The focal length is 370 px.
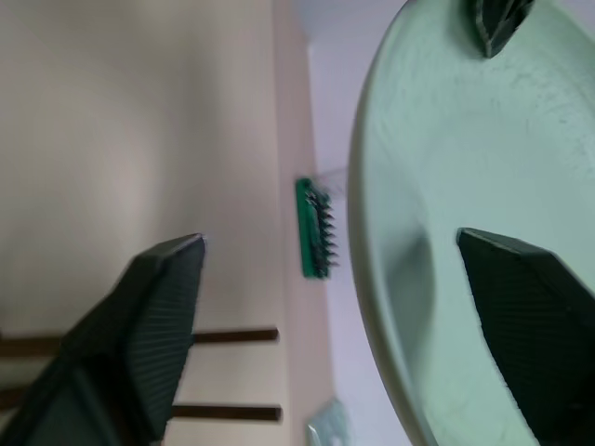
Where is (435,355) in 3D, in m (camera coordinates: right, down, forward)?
(0.038, 0.036, 0.098)

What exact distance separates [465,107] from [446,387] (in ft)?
0.340

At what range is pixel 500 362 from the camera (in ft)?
0.268

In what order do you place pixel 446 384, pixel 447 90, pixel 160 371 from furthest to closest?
1. pixel 447 90
2. pixel 446 384
3. pixel 160 371

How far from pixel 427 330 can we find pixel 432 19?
0.347ft

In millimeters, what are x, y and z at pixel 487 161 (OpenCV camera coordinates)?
(80, -25, 150)

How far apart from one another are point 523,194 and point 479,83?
0.054 m

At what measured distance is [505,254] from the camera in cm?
8.0

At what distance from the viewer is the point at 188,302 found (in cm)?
8.6

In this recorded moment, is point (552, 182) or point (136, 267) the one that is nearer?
point (136, 267)

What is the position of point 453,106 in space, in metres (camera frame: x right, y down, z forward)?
(0.062, -0.044, 0.140)

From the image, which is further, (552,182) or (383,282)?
(552,182)

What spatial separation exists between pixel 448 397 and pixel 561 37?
15.5 cm

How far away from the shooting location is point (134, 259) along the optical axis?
7.7 cm

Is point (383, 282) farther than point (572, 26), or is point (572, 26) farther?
point (572, 26)

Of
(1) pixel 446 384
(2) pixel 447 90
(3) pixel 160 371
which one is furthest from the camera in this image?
(2) pixel 447 90

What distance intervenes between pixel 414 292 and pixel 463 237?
1.9 centimetres

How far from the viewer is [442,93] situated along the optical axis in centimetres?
13.6

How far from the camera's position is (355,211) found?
8.7 cm

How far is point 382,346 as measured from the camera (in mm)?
78

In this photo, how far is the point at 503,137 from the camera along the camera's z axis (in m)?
0.158

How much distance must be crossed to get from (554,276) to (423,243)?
4.0cm

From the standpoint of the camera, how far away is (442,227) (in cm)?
11.5
